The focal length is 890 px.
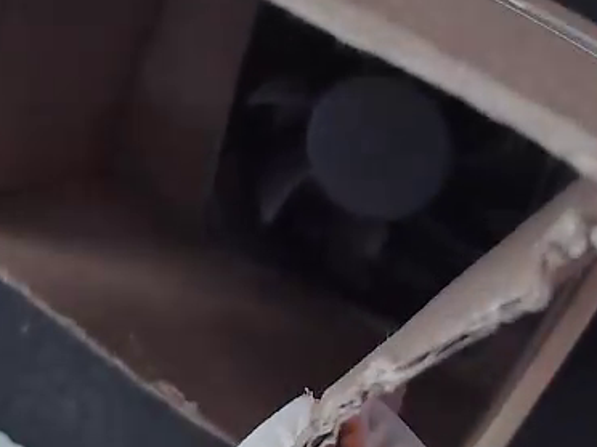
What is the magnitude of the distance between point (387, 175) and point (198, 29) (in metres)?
0.093

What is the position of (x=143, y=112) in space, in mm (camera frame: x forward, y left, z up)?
(308, 55, 40)

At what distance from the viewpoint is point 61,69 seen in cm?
26.8

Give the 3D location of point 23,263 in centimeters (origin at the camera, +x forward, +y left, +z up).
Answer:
(24.9, 8.1, -1.1)

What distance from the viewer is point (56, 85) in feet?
0.887

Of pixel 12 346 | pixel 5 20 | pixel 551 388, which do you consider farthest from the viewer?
pixel 12 346

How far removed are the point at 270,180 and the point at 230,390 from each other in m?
0.071

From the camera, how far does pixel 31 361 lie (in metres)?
0.365

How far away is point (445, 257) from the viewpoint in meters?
0.267

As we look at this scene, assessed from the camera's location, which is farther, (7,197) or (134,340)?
(7,197)

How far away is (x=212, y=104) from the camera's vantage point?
0.968 ft

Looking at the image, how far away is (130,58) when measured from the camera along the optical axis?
11.71 inches

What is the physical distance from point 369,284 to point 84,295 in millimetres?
90

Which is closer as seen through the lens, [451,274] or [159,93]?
[451,274]

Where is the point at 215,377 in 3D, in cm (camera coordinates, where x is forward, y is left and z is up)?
(24.0, 2.3, -4.2)

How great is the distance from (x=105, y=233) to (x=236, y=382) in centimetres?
7.5

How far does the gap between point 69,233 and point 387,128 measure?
0.107 metres

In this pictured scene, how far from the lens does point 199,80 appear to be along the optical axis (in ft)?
0.969

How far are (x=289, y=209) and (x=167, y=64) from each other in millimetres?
67

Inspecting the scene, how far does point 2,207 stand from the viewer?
10.56 inches

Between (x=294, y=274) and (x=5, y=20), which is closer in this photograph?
(x=5, y=20)

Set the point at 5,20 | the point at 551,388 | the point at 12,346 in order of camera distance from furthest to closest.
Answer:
the point at 12,346 > the point at 551,388 > the point at 5,20

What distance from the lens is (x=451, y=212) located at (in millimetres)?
261
